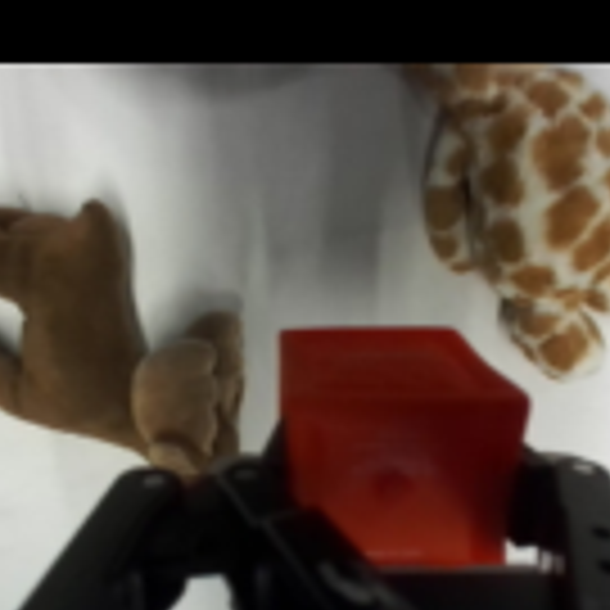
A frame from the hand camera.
Determine the additional camera distance of the spot at (341, 192) over the spot at (377, 530). Measure in cm. 16.7cm.
What's the depth to the spot at (146, 363), in cm? 25.5cm.
Calculate the distance from the spot at (359, 183) to the spot at (146, 363). Measure in cm. 14.3cm.
How far from the camera would you say the spot at (56, 151) is, in cm? 27.8cm.
The spot at (377, 530) from the spot at (341, 192), distance, in cm? 20.1cm.
How far would I have to move to get from the spot at (553, 192) to the spot at (56, 151) in a straight line, in cm? 23.6cm.
